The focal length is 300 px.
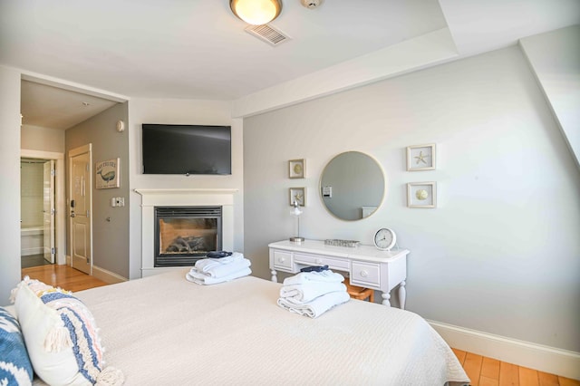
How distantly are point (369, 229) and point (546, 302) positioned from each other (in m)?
1.32

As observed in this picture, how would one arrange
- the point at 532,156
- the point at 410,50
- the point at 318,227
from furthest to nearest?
the point at 318,227 → the point at 410,50 → the point at 532,156

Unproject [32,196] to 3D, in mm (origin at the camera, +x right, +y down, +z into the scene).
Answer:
(-5676, 70, 6660)

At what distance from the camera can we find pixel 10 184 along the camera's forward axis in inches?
111

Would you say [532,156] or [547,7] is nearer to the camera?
[547,7]

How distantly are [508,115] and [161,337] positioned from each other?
2.56 meters

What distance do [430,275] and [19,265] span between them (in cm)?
375

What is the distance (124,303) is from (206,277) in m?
0.49

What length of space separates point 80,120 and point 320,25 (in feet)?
14.6

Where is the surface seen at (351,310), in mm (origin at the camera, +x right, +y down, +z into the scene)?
(303, 581, 1497)

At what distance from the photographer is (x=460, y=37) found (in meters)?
2.06

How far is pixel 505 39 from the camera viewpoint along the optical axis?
81.3 inches

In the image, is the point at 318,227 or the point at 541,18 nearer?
the point at 541,18

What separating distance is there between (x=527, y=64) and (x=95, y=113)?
5.13 meters

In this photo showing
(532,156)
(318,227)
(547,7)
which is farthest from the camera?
(318,227)

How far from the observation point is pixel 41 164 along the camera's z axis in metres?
6.71

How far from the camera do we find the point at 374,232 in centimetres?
279

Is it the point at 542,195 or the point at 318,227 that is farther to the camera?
the point at 318,227

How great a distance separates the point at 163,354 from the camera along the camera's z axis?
3.59 feet

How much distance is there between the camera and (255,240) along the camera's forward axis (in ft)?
12.5

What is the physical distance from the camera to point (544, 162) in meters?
2.04

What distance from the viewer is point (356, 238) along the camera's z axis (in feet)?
9.55

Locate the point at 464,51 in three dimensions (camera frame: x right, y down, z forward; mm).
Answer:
(1284, -1044, 2227)
